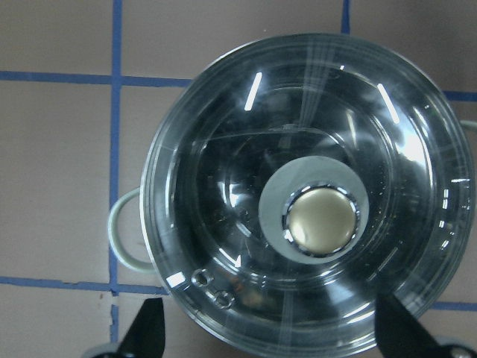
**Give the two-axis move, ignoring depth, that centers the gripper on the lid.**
Right: 1.0 in and up: 1.9 in

